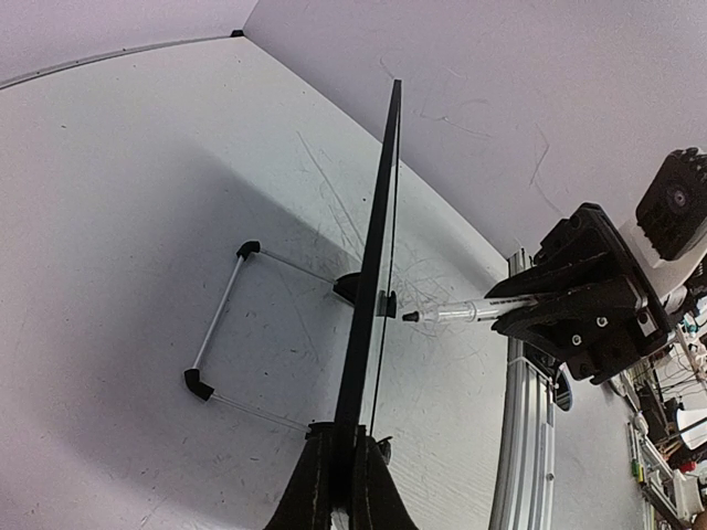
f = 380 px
Input: Guess how far point x=592, y=139 is from the lens. Measure in inches. Use a full sentence.
Output: Seen from the camera, point x=592, y=139 lies at a depth of 21.6 inches.
Input: What's the distance from my viewpoint to point x=160, y=14 in inches? Use a full sentence.
Output: Point x=160, y=14 has a depth from the camera of 17.8 inches.
Input: point x=67, y=361 or point x=291, y=195 nearer to camera
Use a full sentence.
Output: Between point x=67, y=361 and point x=291, y=195, the one that comes first in depth is point x=67, y=361.
Input: Depth reading at point x=563, y=232 in inches? Use a full sentence.
Output: The depth of point x=563, y=232 is 8.1 inches.
Input: How far is point x=291, y=195 away from point x=563, y=232 in inches? Use a full sentence.
Output: Taking depth into account, point x=291, y=195 and point x=563, y=232 are 12.3 inches apart.
Input: please estimate depth for point x=382, y=505
Measure in inches. Use a full sentence.
Output: Point x=382, y=505 sits 2.4 inches from the camera.
Input: Find the distance between point x=451, y=122 and the camera. Measure in inches. Use a full sentence.
Output: The depth of point x=451, y=122 is 25.1 inches.
Input: Length of the straight line joining point x=67, y=361 and point x=382, y=505 in inches? Use a full sentence.
Output: The Euclidean distance from point x=67, y=361 to point x=382, y=505 measures 9.5 inches.
